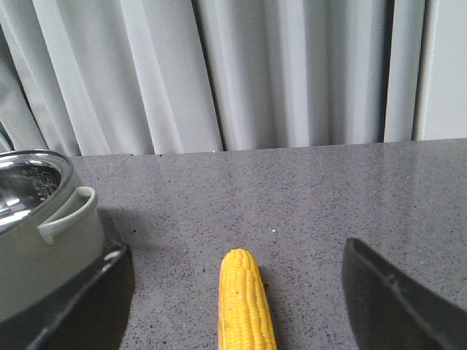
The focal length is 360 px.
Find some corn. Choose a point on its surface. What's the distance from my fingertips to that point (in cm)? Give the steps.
Where the fingertips would meet: at (238, 264), depth ≈ 11.7 cm
Corn: at (245, 324), depth ≈ 30.4 cm
Ahead = object depth − fingertip depth = 30.4 − 11.7 = 18.7 cm
Right of the fingertips ≈ 0.7 cm
Down from the fingertips ≈ 10.1 cm
Straight-line distance = √(ahead² + right² + down²) = √(18.7² + 0.7² + 10.1²) = 21.3 cm
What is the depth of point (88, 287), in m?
0.086
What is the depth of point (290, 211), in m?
0.513
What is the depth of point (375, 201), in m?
0.503
